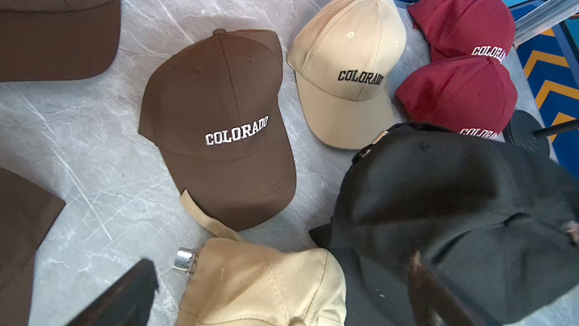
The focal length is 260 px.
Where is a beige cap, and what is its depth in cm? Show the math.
Pixel: (348, 47)
Edges: (297, 86), (401, 55)
Apparent size = √((401 − 297)² + (86 − 55)²) = 109 px
Physical size ≈ 16.6 cm
Distance = focal length × physical size / apparent size = 260 × 16.6 / 109 = 39.6 cm
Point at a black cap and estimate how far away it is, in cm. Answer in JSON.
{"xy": [457, 197], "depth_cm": 19.4}
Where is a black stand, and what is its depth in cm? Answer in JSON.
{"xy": [524, 132], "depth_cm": 54.0}
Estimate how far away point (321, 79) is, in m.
0.410
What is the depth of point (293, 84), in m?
0.425
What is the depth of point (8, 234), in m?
0.230
